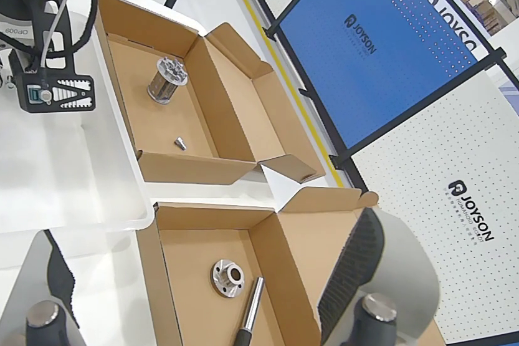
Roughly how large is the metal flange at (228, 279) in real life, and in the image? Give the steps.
True size ≈ 5.0 cm
Endpoints: (228, 260), (228, 297)
Size in the image = 297 - 260 = 37 px
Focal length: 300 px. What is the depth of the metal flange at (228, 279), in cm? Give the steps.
Depth = focal length · true size / size in the image = 300 · 5.0 / 37 = 40.5 cm
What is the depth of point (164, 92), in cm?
52.0
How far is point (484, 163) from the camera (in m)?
1.646
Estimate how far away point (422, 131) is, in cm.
192.0
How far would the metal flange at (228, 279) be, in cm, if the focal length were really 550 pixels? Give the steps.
Depth = focal length · true size / size in the image = 550 · 5.0 / 37 = 74.3 cm
